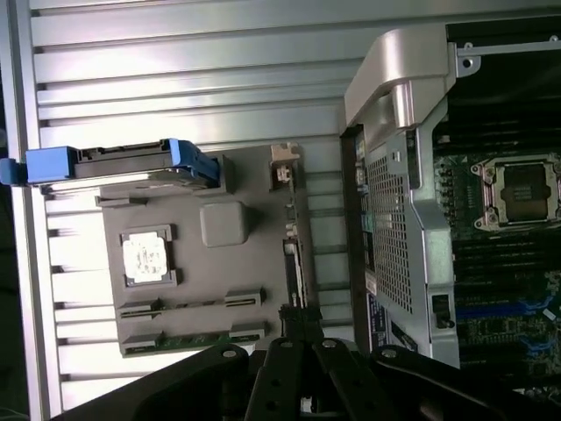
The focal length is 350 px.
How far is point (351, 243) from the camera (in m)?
0.356
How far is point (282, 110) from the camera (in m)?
0.368
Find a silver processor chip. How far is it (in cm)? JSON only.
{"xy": [145, 256], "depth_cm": 34.8}
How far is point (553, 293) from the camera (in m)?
0.352
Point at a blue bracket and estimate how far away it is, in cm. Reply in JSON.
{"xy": [188, 155], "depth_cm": 21.3}
